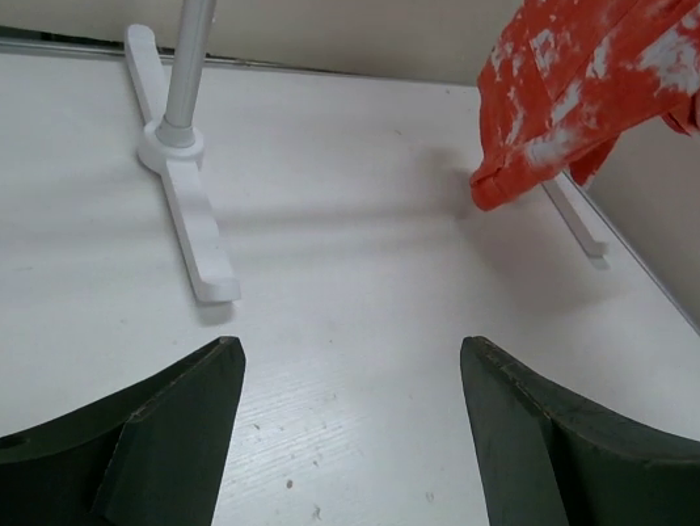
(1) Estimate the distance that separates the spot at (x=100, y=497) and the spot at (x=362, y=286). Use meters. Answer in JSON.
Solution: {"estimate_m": 0.421}
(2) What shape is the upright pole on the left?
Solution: A straight cylinder
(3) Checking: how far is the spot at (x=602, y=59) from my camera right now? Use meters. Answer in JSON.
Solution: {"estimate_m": 0.424}
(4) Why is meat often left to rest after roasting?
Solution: Resting lets the juices settle back into the meat so that less runs out when it is cut.
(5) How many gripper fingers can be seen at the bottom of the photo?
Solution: There are two gripper fingers.
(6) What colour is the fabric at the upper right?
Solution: The fabric is red with white patches.
